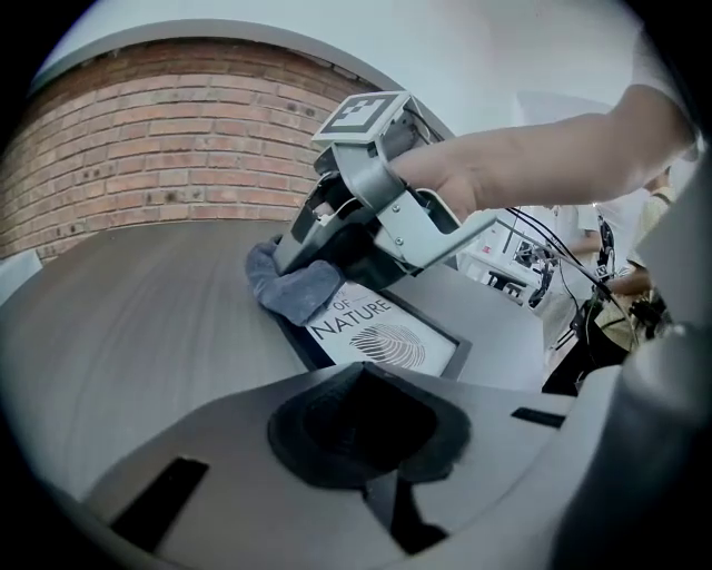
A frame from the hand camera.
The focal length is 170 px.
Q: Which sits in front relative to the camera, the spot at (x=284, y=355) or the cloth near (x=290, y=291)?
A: That would be the spot at (x=284, y=355).
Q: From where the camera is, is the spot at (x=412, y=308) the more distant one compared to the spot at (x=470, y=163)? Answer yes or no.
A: yes
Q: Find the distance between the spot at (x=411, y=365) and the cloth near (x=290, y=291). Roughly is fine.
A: Looks like 5 in.
